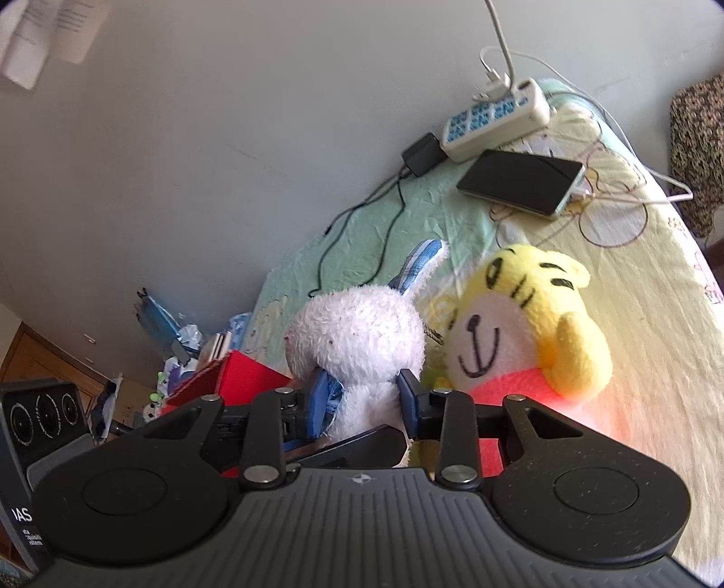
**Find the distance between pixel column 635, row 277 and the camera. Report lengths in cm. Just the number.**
20.5

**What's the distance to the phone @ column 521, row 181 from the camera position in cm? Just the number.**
34.7

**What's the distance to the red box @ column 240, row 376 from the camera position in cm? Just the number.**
35.3

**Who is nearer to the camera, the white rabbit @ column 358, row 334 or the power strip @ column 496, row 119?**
white rabbit

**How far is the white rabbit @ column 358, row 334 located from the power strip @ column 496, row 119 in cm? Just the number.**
39.2

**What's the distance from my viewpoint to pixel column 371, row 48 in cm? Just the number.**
39.1

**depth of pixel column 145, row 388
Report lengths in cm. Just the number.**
125.6

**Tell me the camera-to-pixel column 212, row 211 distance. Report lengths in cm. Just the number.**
68.0

